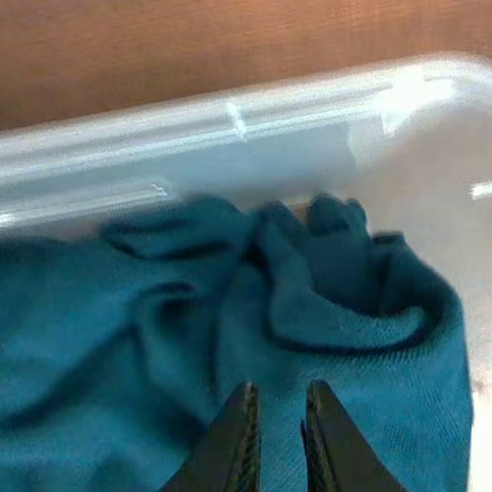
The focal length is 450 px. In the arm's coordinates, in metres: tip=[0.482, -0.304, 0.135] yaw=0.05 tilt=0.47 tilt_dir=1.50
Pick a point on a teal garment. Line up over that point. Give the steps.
Teal garment: pixel (116, 327)
Spot straight below the gripper: (269, 313)
Gap right in the image ≈ -0.065 m
Gap up in the image ≈ 0.000 m
Image right, in the arm's axes = (cos(yaw), sin(yaw)) = (cos(0.05), sin(0.05)) = (0.999, 0.050)
Image up, in the arm's axes = (-sin(yaw), cos(yaw)) = (-0.050, 0.999)
Move = gap right × image right + gap up × image up = -0.065 × (0.999, 0.050) + 0.000 × (-0.050, 0.999) = (-0.065, -0.003) m
Goal = tip + move = (0.482, -0.304) + (-0.065, -0.003) = (0.417, -0.307) m
Distance to move = √((-0.065)² + (-0.003)²) = 0.065 m
Lined up to begin with (within 0.02 m)? 0.065 ≥ 0.02, so no
